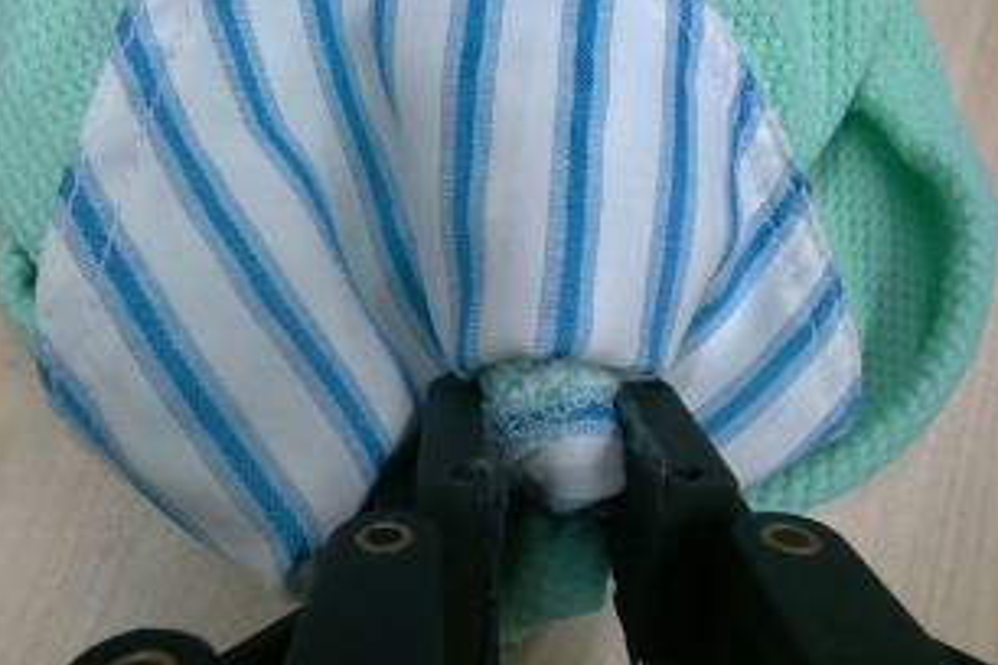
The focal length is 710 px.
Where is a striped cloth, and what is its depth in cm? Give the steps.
Location: (409, 184)
Edge pixels: (40, 283), (836, 283)
Span in the image = 836 - 40 = 796 px
Physical span ≈ 10.1 cm
Depth = focal length * physical span / span in the image = 710 * 10.1 / 796 = 9.0 cm
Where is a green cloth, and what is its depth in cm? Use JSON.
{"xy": [8, 47], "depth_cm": 9.3}
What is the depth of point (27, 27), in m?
0.094
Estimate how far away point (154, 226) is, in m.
0.085
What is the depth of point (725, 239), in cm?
9.2
